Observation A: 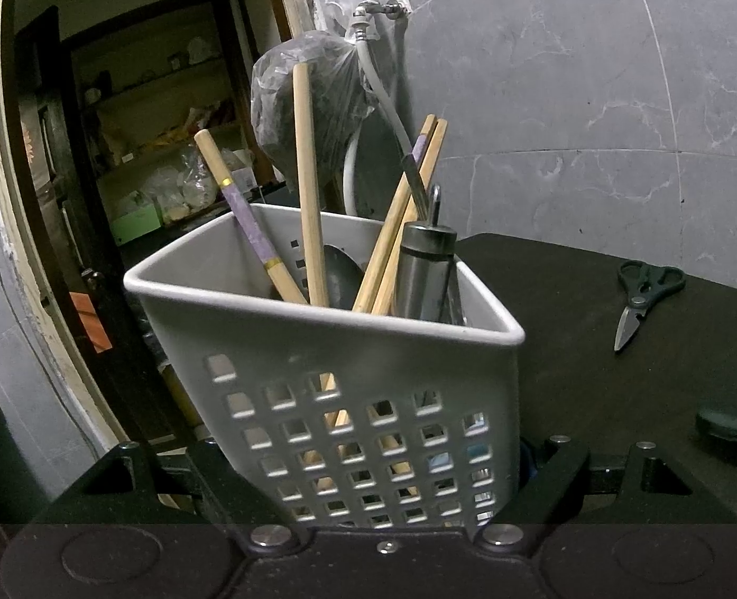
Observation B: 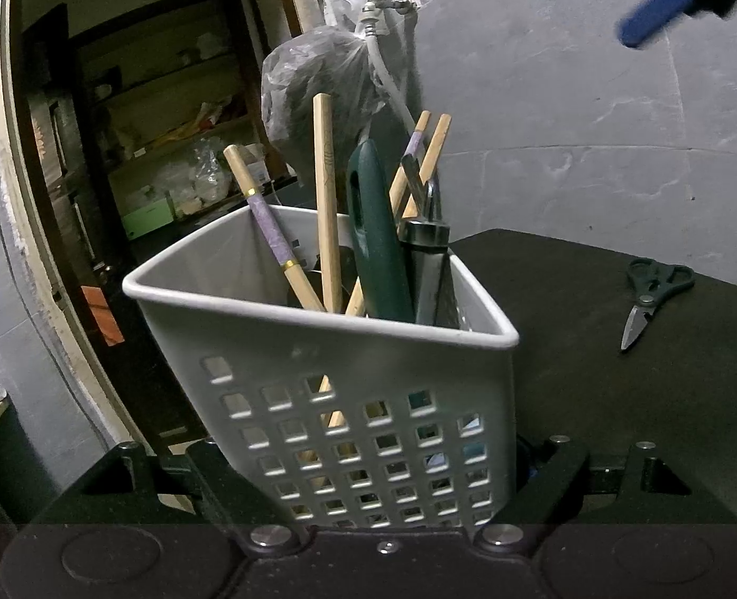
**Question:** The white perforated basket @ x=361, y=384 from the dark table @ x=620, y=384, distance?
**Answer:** ~24.2 cm

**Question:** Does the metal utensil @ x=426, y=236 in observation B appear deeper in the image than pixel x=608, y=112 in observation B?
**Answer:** no

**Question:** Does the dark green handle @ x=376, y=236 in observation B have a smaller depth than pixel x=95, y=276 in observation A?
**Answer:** yes

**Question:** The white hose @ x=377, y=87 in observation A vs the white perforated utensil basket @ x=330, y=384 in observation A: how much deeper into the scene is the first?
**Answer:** ~57.0 cm

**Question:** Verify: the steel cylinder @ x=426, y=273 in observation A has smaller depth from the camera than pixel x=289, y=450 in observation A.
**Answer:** no

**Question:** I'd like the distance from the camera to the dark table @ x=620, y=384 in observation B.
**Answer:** ~23.6 cm

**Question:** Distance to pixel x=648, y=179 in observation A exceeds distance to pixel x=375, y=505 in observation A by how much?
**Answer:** ~27.0 cm

